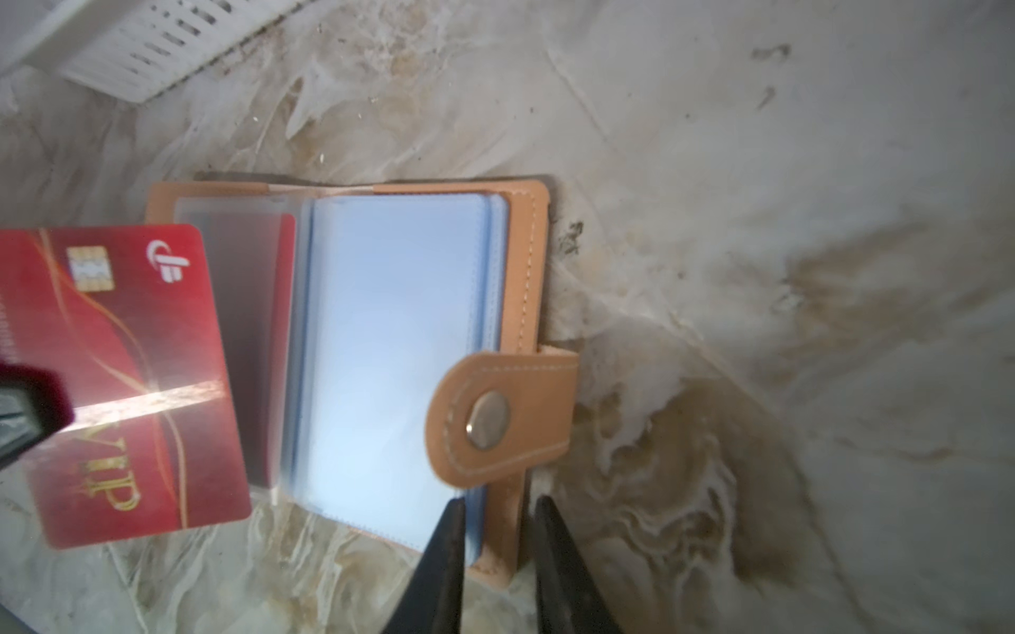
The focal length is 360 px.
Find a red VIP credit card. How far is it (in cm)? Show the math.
Location: (107, 307)
Opposite edges: (88, 227), (144, 535)
Apparent span = sqrt((144 - 88)^2 + (535 - 227)^2) = 313 px
Physical span: about 8.2 cm
Depth = focal length * physical span / apparent span = 360 * 8.2 / 313 = 9.4 cm
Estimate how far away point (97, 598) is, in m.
0.176
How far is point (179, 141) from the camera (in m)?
0.158
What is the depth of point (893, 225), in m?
0.073
